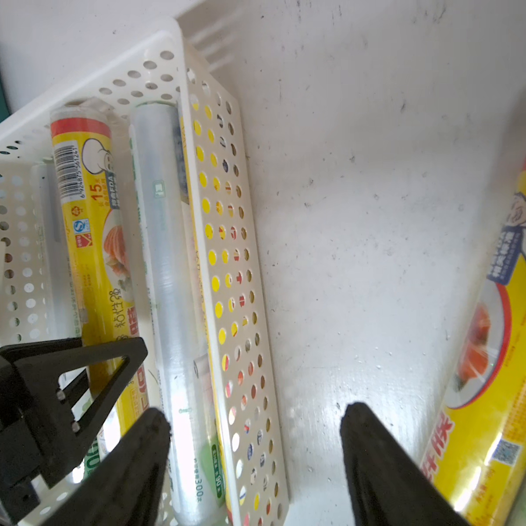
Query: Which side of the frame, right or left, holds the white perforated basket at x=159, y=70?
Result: left
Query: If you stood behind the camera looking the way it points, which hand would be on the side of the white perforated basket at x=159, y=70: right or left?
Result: left
